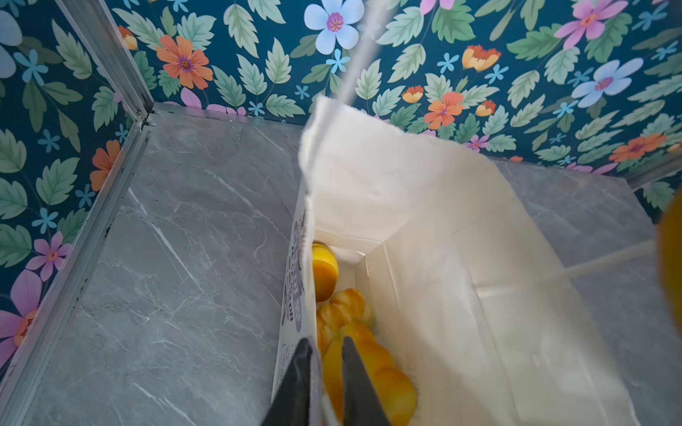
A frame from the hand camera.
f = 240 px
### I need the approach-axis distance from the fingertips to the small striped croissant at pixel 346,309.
125 millimetres

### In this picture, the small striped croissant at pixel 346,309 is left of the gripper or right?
right

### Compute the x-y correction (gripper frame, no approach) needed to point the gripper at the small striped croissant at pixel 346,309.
23 millimetres to the right and 112 millimetres down

